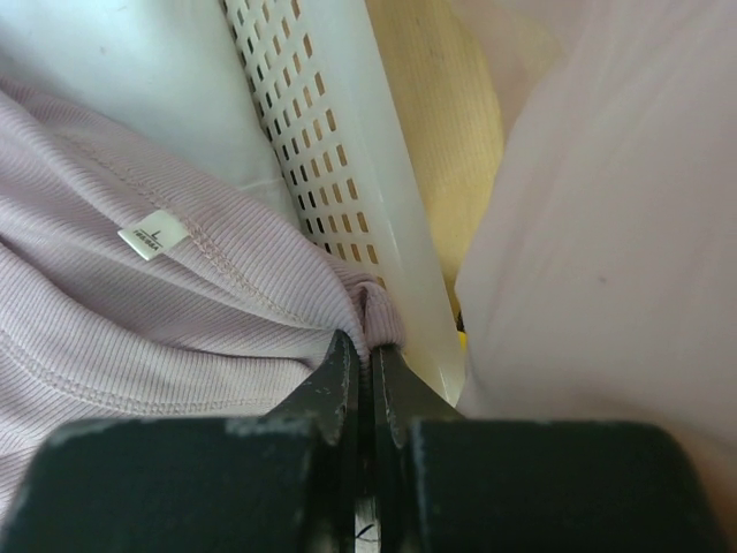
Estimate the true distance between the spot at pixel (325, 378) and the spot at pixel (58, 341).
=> Just about 9.7 centimeters.
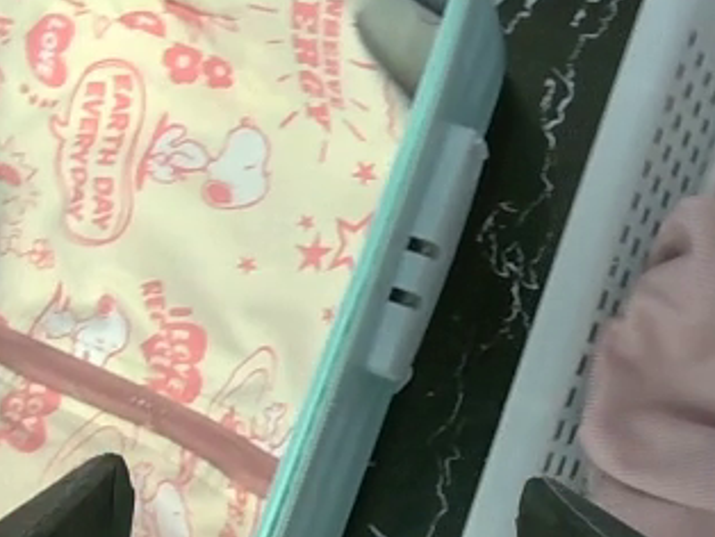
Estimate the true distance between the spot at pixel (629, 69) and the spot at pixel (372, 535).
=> Just about 21.0 centimeters.
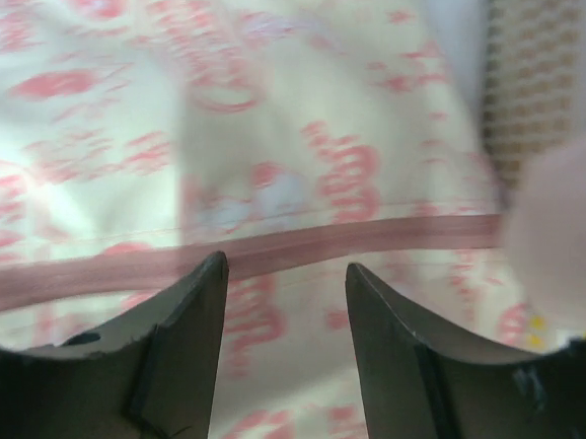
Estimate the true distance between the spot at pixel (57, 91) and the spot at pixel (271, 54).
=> Just about 10.2 centimeters.
